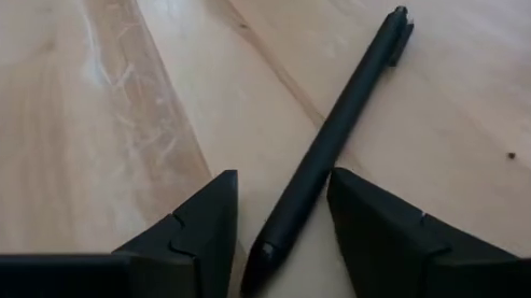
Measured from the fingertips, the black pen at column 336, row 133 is 2.2 cm away.
